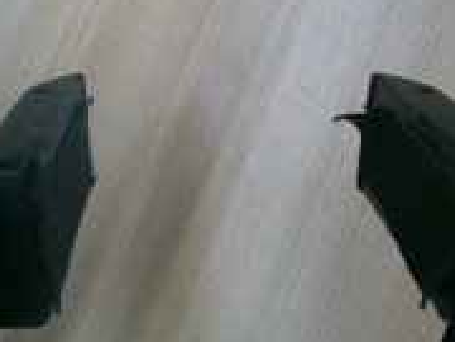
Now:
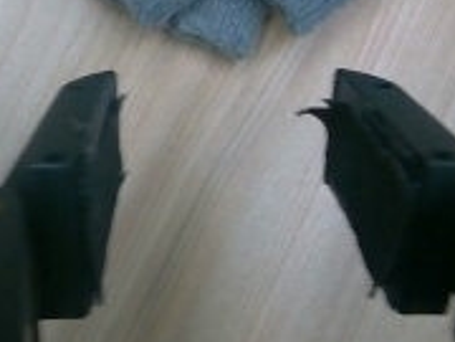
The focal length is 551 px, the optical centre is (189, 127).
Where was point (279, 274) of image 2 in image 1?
[173, 79]
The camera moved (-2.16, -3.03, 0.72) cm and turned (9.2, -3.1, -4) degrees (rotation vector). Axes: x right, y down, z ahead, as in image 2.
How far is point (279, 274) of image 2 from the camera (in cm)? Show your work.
Same point in image 1: (173, 79)
Lens distortion: small
Without the rotation = (173, 79) rotated by (-9.2, 3.1, 4) degrees = (203, 168)
Disparity in y = 168 - 274 = -106 px
Pixels from centre = 168 - 127 = 41 px
Depth = (focal length × move down - pixels from centre × move ahead) / disparity = (551 × (-3.03) - 41 × 0.72) / (-106) = (-1669.53 - 29.52) / (-106) = -1699.05 / (-106) = 16.0 cm
